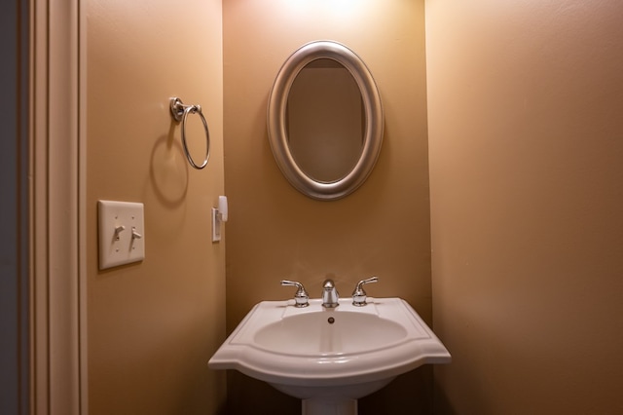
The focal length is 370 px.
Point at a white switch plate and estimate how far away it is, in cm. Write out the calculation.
Pixel: (121, 233)
Opposite edges: (120, 264), (121, 202)
Size in pixels = √((121 − 120)² + (264 − 202)²) = 62 px
Actual size ≈ 11.9 cm
Distance = focal length × actual size / size in pixels = 370 × 11.9 / 62 = 71.0 cm
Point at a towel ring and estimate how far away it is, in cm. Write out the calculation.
Pixel: (181, 117)
Opposite edges: (177, 97), (203, 167)
Size in pixels = √((203 − 177)² + (167 − 97)²) = 75 px
Actual size ≈ 18.4 cm
Distance = focal length × actual size / size in pixels = 370 × 18.4 / 75 = 90.8 cm
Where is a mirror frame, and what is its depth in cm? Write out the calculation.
Pixel: (281, 129)
Opposite edges: (320, 41), (328, 199)
Size in pixels = √((328 − 320)² + (199 − 41)²) = 158 px
Actual size ≈ 53.4 cm
Distance = focal length × actual size / size in pixels = 370 × 53.4 / 158 = 125.1 cm
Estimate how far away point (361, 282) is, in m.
1.204
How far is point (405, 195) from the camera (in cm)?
127.7
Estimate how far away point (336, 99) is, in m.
1.282
